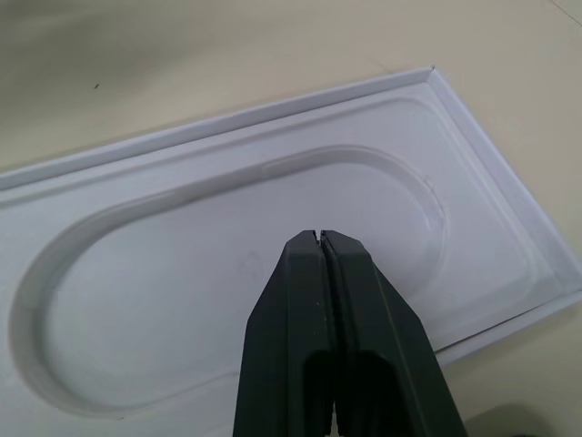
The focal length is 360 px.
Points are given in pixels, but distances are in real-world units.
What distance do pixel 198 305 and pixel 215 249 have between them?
0.017 m

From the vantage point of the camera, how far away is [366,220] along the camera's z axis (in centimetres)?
11.7

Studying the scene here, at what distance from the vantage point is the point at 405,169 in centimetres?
12.5

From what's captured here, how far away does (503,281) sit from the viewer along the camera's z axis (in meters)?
0.109

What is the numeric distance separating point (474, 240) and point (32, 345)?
13.2 centimetres

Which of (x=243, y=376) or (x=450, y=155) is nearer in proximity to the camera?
(x=243, y=376)

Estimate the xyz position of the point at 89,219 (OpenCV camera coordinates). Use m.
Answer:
(-0.058, 0.001, 0.105)

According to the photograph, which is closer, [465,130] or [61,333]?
[61,333]

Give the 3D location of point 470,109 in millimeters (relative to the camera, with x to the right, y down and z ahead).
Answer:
(71, -42, 137)

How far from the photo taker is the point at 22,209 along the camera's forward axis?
0.352 ft

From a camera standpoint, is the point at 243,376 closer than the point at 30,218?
Yes

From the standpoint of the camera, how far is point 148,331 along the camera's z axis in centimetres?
9.6

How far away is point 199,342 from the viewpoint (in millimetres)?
94

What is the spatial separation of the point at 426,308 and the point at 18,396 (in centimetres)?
11.0

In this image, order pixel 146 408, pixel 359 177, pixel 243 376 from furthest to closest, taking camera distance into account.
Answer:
pixel 359 177 > pixel 146 408 > pixel 243 376

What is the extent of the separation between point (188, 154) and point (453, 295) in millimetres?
94

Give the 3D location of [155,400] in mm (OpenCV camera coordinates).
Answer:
(-32, 45, 88)

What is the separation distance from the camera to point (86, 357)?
9.2cm

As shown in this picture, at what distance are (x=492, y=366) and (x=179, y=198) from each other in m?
0.103

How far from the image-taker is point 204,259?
10.5 centimetres

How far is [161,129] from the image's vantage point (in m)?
0.131

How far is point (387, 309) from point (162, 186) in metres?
0.078

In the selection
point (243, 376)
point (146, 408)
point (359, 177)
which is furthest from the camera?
point (359, 177)
